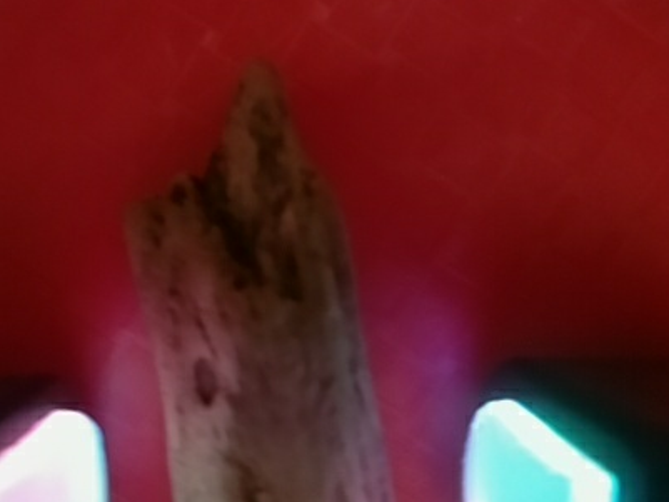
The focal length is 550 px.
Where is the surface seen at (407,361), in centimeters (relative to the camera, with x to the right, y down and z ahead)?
(1.2, 1.8, 9.2)

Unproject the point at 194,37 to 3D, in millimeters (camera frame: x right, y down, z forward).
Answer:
(-21, -32, 79)

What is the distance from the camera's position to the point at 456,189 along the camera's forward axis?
0.289 ft

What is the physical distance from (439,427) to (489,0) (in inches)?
2.69

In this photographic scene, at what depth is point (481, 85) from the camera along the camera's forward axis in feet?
0.281

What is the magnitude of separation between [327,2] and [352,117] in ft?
0.058

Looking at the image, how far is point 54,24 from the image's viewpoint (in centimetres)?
7.6

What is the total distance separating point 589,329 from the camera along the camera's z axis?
0.311 ft

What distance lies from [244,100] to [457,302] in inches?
1.82

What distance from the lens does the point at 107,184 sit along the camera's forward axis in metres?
0.081

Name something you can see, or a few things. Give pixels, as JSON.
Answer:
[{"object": "wood chip", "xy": [261, 371]}]

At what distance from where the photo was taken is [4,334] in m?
0.083

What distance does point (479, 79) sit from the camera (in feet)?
0.281

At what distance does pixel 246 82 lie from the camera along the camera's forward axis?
3.12 inches
